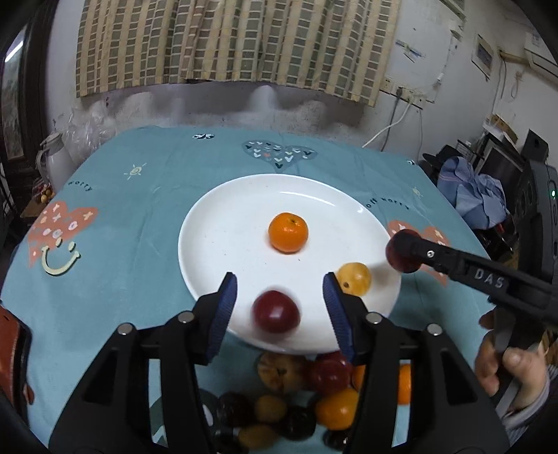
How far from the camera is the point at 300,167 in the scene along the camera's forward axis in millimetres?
393

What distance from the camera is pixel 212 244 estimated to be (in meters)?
0.234

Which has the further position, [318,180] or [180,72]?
[180,72]

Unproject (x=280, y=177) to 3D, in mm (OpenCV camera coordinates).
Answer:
(2, -66, 318)

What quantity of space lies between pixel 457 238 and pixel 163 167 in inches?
23.28

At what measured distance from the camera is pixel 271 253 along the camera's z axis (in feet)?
0.801

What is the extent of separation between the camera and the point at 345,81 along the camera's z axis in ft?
2.242

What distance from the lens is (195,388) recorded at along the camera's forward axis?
0.143 feet

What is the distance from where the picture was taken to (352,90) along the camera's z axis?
757 millimetres

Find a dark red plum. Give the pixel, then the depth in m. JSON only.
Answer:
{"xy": [275, 312], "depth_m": 0.151}

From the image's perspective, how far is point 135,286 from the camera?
6.99 inches

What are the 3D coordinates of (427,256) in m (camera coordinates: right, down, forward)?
(0.109, 0.026, 0.129)

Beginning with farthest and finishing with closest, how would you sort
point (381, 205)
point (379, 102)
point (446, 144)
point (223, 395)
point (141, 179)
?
point (446, 144) > point (379, 102) > point (381, 205) > point (141, 179) > point (223, 395)

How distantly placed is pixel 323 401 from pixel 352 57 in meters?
0.954

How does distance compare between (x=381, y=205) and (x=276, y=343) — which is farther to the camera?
(x=381, y=205)

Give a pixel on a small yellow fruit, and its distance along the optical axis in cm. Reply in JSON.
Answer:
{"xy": [353, 279], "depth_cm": 19.9}

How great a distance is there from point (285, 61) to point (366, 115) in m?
0.500

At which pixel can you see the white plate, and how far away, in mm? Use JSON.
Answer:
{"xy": [223, 224], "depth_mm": 259}

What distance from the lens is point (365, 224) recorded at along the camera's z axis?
0.286 m

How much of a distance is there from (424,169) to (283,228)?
1297mm

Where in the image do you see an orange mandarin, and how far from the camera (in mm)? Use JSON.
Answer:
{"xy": [288, 231], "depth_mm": 229}
